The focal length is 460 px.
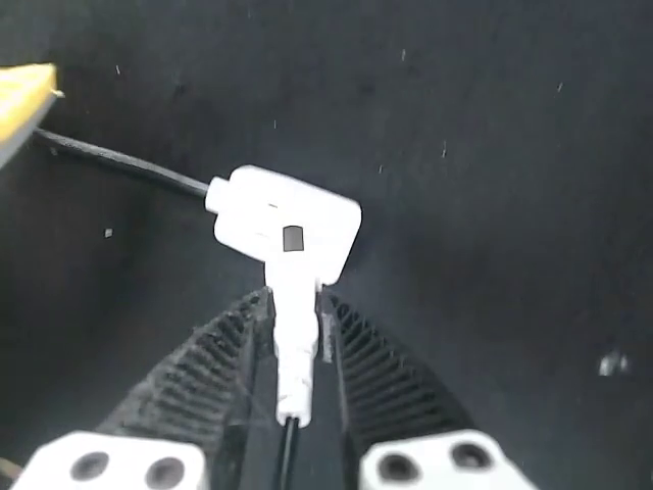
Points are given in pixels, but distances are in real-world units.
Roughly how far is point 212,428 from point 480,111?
14.3cm

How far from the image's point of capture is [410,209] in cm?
18.1

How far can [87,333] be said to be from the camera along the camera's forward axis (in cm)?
19.6

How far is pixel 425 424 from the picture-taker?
0.274 feet

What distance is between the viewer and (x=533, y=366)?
7.69 inches

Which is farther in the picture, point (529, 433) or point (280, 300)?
point (529, 433)

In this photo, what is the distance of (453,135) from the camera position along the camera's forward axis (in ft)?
0.569

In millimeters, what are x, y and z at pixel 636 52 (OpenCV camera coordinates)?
(113, -67, 166)

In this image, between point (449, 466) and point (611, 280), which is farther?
point (611, 280)

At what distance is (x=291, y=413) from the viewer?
113 mm

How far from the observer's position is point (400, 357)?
3.99 inches

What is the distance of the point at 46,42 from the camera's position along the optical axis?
16.7 cm

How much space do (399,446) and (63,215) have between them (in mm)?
162

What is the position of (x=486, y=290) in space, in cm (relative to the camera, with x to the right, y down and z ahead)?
(6.7, 2.1, 18.8)

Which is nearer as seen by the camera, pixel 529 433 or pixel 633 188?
pixel 633 188

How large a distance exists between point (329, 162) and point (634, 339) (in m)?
0.146

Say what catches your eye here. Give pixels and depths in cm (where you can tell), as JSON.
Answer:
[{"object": "white outlet socket", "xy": [286, 219]}, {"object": "white two-prong plug", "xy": [294, 338], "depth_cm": 12.2}]

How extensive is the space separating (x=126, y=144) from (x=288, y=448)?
12.7 centimetres
